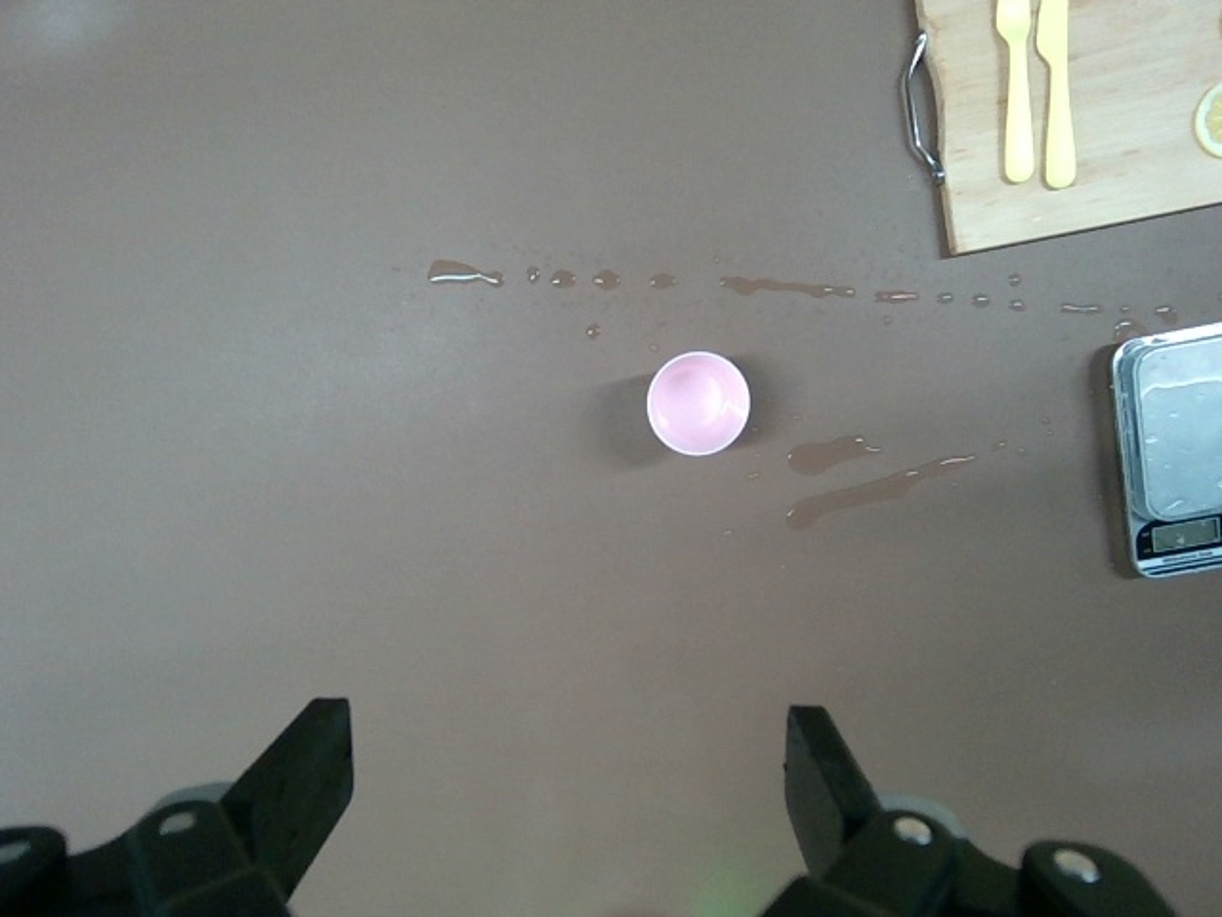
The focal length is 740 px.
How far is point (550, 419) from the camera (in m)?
0.641
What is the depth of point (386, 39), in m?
0.602
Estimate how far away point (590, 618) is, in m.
0.665
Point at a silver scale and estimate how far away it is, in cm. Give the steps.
Position in the image: (1165, 373)
Edges: (1166, 335), (1166, 575)
Span in the image = 575 - 335 = 240 px
Actual span ≈ 20.3 cm
Depth = focal length · actual span / span in the image = 740 · 20.3 / 240 = 62.6 cm
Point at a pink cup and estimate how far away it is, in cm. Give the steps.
Position in the image: (697, 402)
Edges: (698, 352), (698, 455)
Span in the image = 455 - 352 = 103 px
Actual span ≈ 8.5 cm
Depth = focal length · actual span / span in the image = 740 · 8.5 / 103 = 61.1 cm
